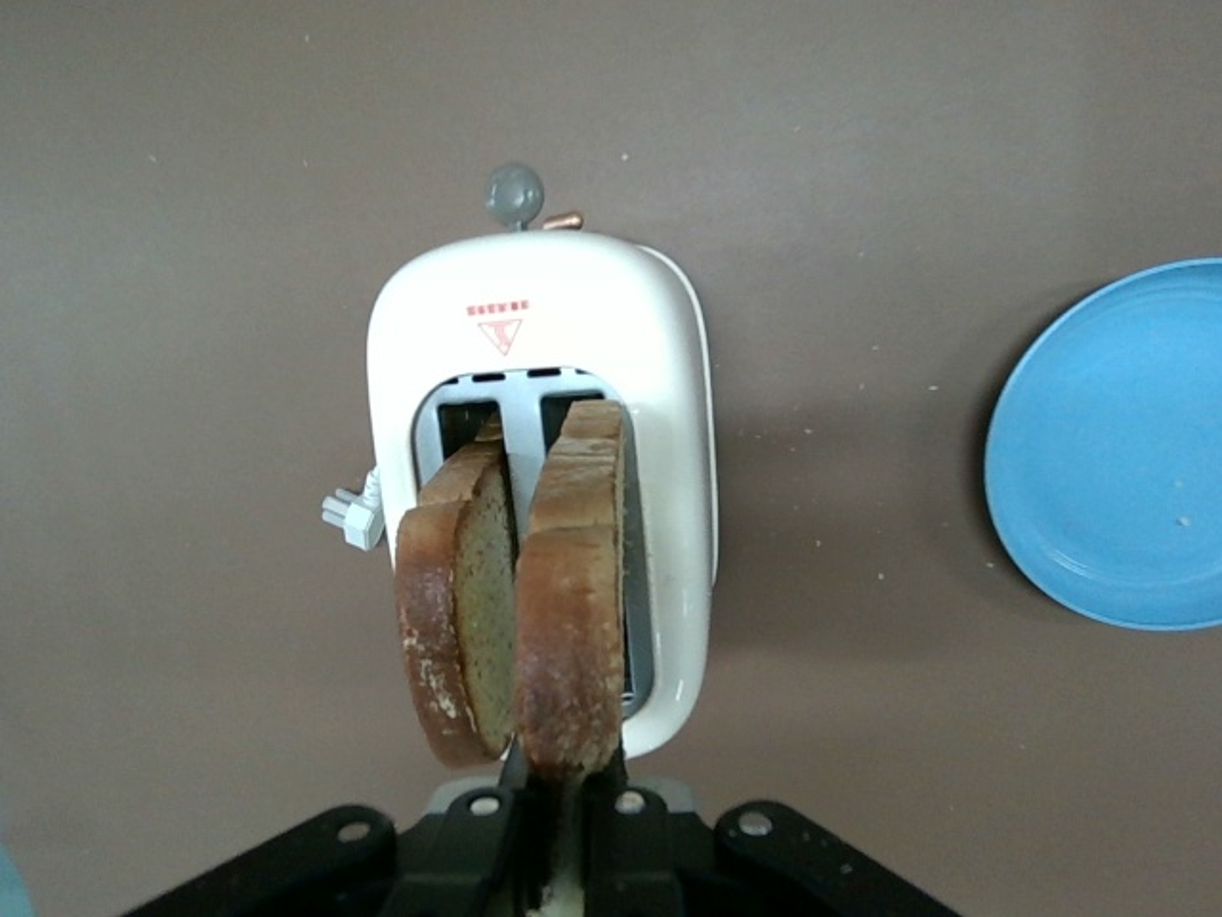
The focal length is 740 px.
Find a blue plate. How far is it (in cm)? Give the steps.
Position in the image: (1104, 434)
Edges: (1103, 289), (1103, 619)
Apparent size = 619 - 289 = 330 px
Actual size ≈ 18.1 cm
Distance from the camera = focal length * actual size / apparent size = 740 * 18.1 / 330 = 40.6 cm
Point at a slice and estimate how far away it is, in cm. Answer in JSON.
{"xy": [455, 539], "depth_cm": 24.0}
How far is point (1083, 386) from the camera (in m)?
0.397
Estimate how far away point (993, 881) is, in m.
0.476
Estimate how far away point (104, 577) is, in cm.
51.5
